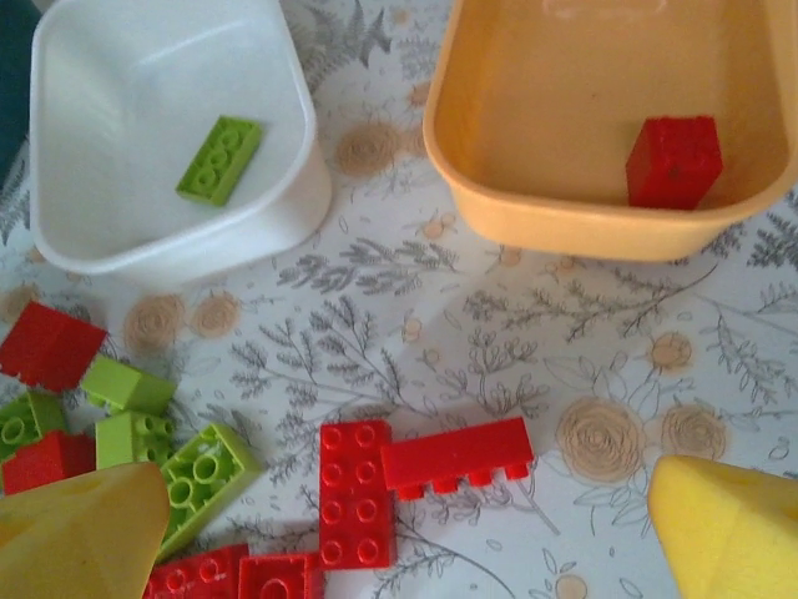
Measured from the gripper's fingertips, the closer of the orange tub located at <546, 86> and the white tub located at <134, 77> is the orange tub.
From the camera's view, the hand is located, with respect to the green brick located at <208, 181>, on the right.
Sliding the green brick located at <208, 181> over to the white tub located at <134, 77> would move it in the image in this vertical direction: up.
